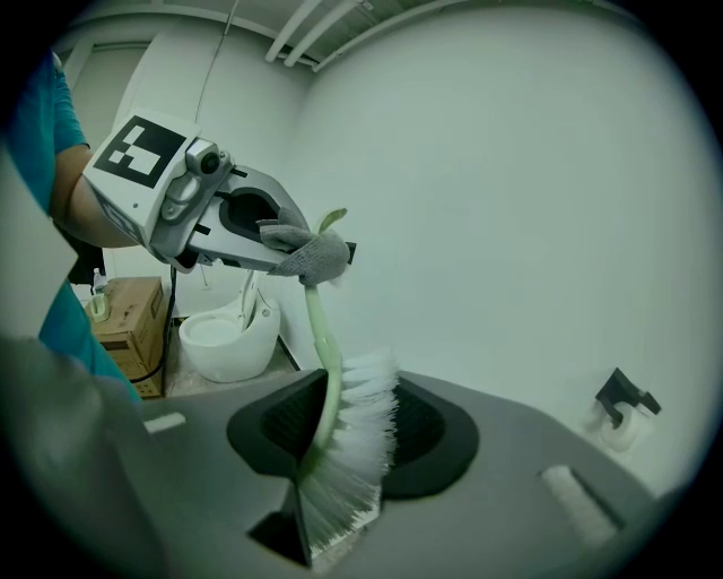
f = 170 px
Q1. Give me the depth of the spot at (369, 171). I need it in inches.
A1. 25.6 inches or so.

Q2. From the viewpoint of this shot, is the spot at (295, 144) under 83 inches away? (yes/no)
A2. yes

Q3. What is the depth value of the spot at (272, 293) (inches)?
A3. I'd say 58.2 inches.

Q4. Looking at this photo, is the spot at (418, 188) farther from the camera than the spot at (340, 334)? (yes/no)
A4. no

